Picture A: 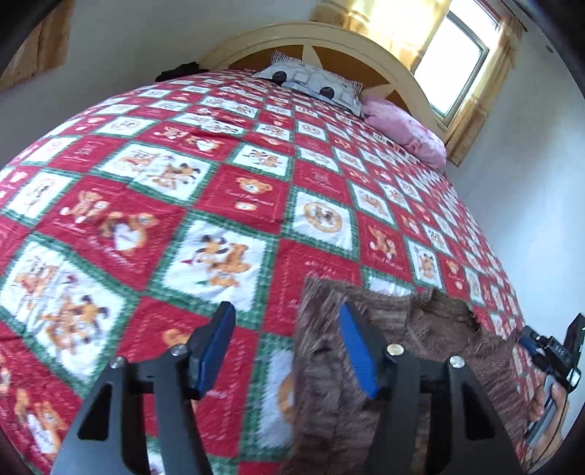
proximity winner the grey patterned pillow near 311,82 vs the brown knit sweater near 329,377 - The brown knit sweater
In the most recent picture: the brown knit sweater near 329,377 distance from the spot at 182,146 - 12.9 in
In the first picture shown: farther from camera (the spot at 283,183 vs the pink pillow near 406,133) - The pink pillow near 406,133
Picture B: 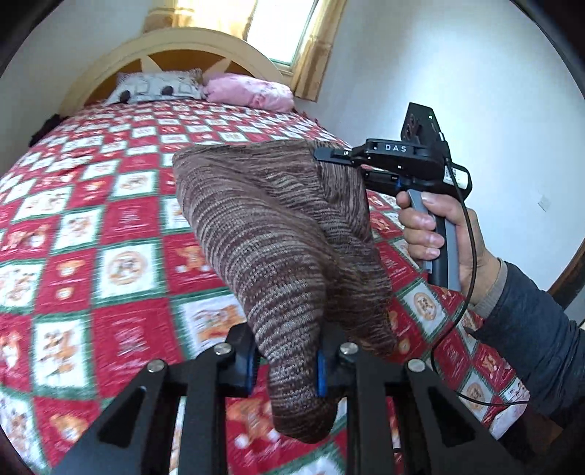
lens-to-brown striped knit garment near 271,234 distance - 4.5 in
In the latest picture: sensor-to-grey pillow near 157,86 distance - 35.4 in
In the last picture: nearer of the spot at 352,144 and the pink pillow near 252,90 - The pink pillow near 252,90
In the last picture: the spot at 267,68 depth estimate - 52.2 in
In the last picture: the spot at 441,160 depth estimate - 6.7 in
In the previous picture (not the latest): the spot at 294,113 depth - 23.6 in
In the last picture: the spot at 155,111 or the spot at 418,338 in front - The spot at 418,338
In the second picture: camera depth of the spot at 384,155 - 7.3 in
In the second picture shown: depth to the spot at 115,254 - 8.8 in
